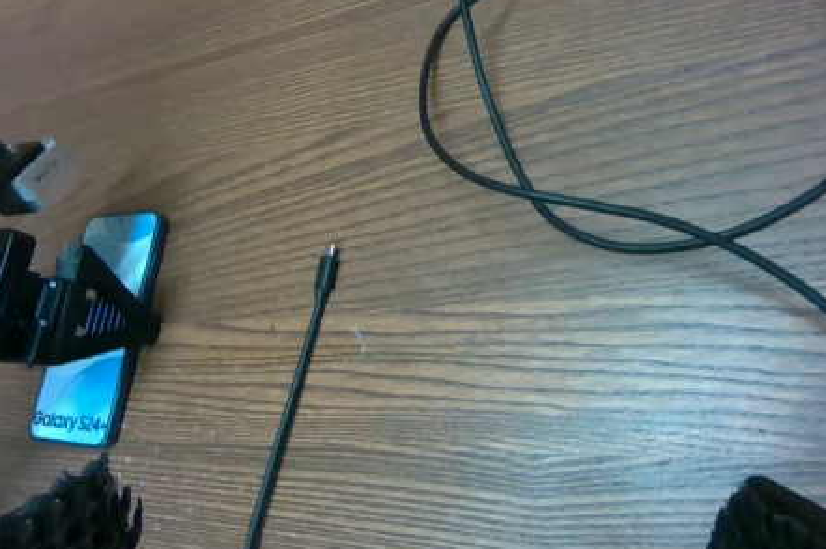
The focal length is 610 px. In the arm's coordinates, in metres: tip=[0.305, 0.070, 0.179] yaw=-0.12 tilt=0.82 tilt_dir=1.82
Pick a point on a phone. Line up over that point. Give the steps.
Phone: pixel (85, 385)
Where the gripper would land: (597, 491)
Offset right in the image ~ -0.318 m
Offset up in the image ~ 0.061 m
Image right, in the arm's axes = (cos(yaw), sin(yaw)) = (cos(-0.12), sin(-0.12)) = (0.993, -0.120)
Image up, in the arm's axes = (-sin(yaw), cos(yaw)) = (0.120, 0.993)
Move = offset right * image right + offset up * image up = -0.318 * (0.993, -0.120) + 0.061 * (0.120, 0.993) = (-0.308, 0.099) m
New position = tip + move = (0.305, 0.070) + (-0.308, 0.099) = (-0.003, 0.169) m
Length of the move = sqrt((-0.308)**2 + 0.099**2) = 0.324 m
Lined up before moving (within 0.02 m)? 0.324 >= 0.02, so no
